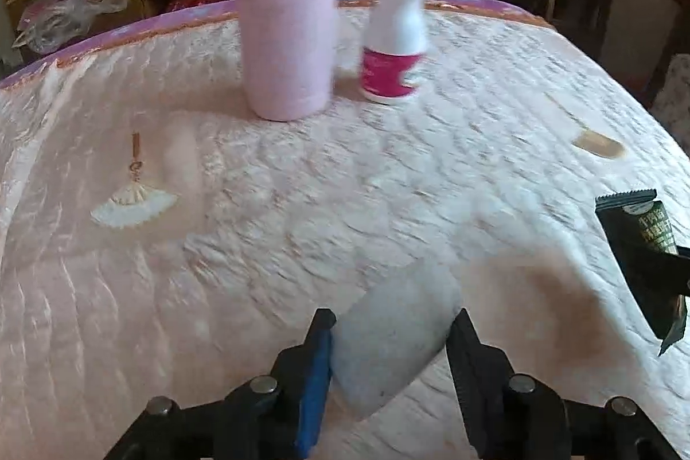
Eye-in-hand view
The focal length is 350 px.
Trimming the image from the bottom edge upward, which of the white foam block located at (395,327) or the small white bottle located at (395,40) stays visible longer? Answer: the small white bottle
If the white foam block located at (395,327) were moved to exactly where the small white bottle located at (395,40) is, would it look bigger in the photo? Answer: no
